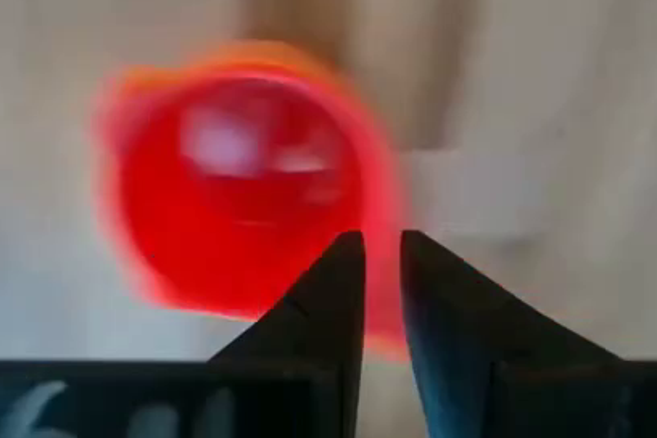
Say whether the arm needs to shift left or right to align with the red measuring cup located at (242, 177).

left

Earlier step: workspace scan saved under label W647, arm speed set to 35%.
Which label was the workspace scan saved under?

Label W647

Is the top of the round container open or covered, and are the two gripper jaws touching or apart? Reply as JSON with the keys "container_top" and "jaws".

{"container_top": "open", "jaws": "apart"}

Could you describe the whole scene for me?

A shiny red, cup-like container with an orange edge showing along its top sits in front of a pair of dark gripper jaws. The view is quite blurry, and the background is a pale beige and grey surface with some brownish streaks.

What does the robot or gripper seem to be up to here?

It seems to be moving in to grasp, or handling, a cup-like object by its edge.

